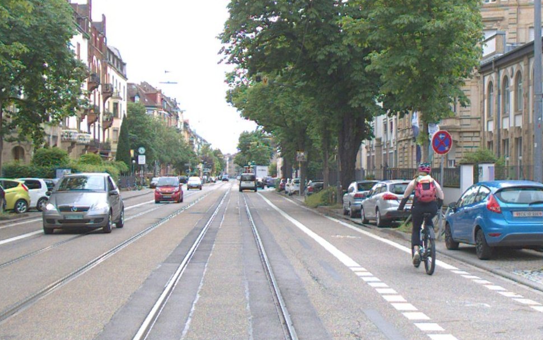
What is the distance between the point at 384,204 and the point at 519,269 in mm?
13639

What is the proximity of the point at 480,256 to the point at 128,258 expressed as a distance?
6695mm

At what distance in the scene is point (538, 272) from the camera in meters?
14.9

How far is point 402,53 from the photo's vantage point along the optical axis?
83.0ft

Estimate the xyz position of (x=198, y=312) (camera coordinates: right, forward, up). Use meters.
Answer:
(-0.82, 10.24, -1.52)

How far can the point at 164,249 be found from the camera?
62.1 ft

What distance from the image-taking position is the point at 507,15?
65390mm

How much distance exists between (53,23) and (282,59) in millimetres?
11332

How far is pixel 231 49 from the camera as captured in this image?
50007mm

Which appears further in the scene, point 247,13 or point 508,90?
point 508,90

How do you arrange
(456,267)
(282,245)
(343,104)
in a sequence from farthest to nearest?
1. (343,104)
2. (282,245)
3. (456,267)

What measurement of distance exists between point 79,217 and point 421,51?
10.9 m

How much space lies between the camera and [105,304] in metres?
10.9

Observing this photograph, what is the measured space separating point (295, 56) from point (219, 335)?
3804 cm

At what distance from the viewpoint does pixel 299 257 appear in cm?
1730

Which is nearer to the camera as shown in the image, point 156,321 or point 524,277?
point 156,321

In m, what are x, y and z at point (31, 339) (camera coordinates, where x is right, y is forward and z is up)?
(-2.22, 8.54, -1.50)

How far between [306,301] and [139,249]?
8302mm

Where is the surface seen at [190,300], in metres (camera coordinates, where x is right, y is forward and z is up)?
(-0.98, 11.14, -1.51)

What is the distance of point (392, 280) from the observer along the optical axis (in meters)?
13.4

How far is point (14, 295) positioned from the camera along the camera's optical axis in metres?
11.8

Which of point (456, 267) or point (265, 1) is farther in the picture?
point (265, 1)

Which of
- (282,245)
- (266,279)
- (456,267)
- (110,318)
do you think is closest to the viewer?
(110,318)
